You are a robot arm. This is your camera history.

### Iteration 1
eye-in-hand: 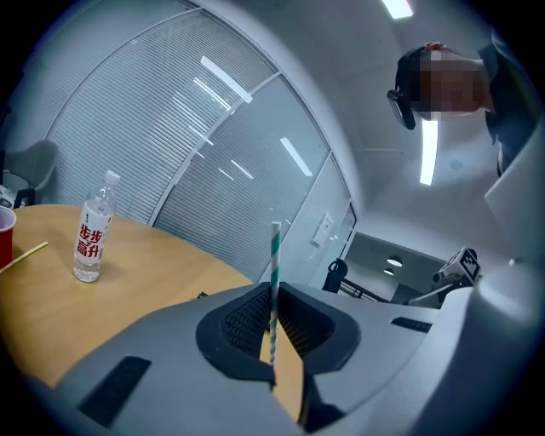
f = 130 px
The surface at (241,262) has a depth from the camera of 1.10 m.
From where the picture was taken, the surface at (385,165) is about 1.98 m away.
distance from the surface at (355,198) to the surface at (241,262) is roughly 2.35 m

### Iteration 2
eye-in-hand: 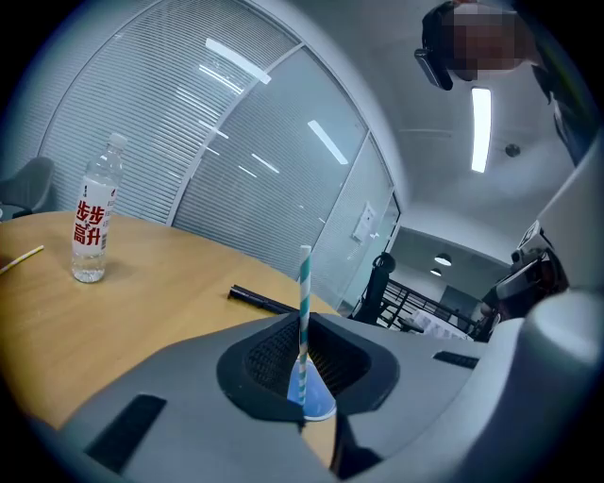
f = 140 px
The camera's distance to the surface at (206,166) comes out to 0.64 m.
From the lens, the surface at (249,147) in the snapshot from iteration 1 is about 0.90 m away.

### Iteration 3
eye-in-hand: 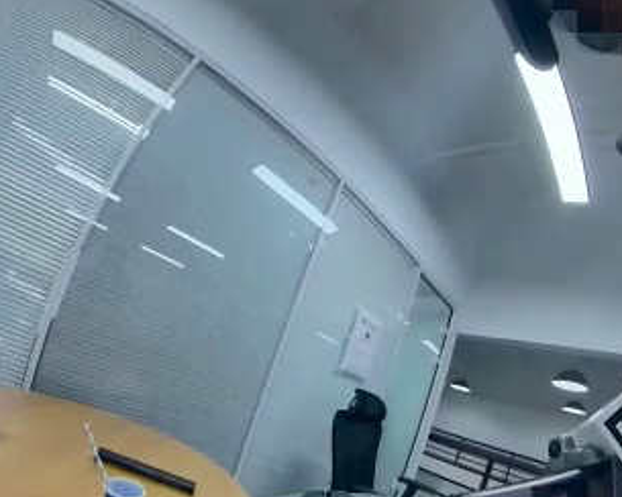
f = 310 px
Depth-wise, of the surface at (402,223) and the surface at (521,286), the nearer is the surface at (402,223).
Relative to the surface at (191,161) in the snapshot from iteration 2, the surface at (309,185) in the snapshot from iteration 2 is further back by 0.49 m.
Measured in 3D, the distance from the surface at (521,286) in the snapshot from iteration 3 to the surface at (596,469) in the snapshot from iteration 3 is 3.35 m.
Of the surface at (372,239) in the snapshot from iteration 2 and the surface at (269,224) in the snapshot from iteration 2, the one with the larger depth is the surface at (372,239) in the snapshot from iteration 2.
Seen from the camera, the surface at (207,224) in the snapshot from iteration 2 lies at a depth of 0.74 m.
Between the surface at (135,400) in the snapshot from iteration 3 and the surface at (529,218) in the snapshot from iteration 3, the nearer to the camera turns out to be the surface at (135,400) in the snapshot from iteration 3.
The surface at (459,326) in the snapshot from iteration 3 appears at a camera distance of 2.97 m.
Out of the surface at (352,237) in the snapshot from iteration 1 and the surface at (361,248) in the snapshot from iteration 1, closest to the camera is the surface at (352,237) in the snapshot from iteration 1.
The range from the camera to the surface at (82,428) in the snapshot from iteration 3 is 0.68 m.
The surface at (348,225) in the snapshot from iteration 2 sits 1.53 m from the camera.
